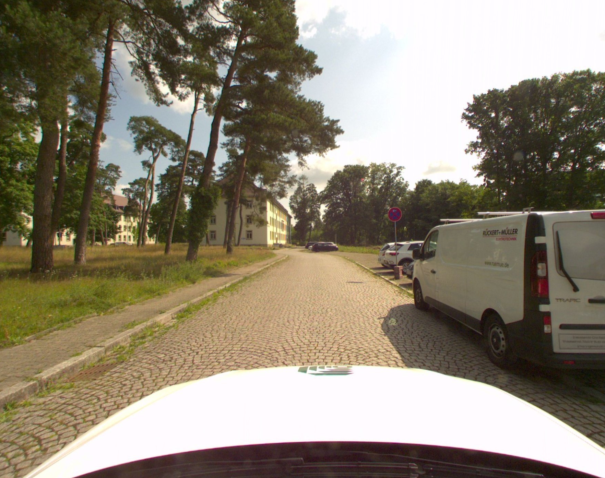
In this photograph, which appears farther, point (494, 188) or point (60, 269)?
point (494, 188)

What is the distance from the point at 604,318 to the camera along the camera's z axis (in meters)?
3.27

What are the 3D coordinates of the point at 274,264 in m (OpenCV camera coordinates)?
(-1.83, 1.81, 23.47)

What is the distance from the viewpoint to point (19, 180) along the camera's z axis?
45.5 m

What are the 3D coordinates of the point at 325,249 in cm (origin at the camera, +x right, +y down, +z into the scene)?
(385, 168, 5269)

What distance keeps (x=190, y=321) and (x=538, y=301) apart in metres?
6.01

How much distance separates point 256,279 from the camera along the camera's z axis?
14.3m

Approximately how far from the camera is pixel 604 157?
144 ft

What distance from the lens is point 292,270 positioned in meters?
17.6

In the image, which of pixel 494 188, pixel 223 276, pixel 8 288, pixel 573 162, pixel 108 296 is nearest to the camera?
pixel 108 296

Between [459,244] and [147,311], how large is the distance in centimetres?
653

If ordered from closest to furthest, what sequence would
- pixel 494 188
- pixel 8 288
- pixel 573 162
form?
pixel 8 288
pixel 573 162
pixel 494 188

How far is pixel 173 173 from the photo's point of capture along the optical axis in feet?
201

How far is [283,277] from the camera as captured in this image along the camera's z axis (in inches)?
577

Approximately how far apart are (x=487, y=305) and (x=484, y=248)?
76 cm

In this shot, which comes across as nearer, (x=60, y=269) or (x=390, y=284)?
(x=390, y=284)

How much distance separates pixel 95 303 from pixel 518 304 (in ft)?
26.6

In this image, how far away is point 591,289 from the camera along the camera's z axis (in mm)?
3325

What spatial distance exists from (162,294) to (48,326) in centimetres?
393

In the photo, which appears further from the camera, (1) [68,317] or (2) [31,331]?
(1) [68,317]

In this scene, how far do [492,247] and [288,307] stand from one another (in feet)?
15.8

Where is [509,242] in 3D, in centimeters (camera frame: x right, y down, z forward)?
(251, 5, 387)

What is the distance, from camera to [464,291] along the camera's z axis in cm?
502
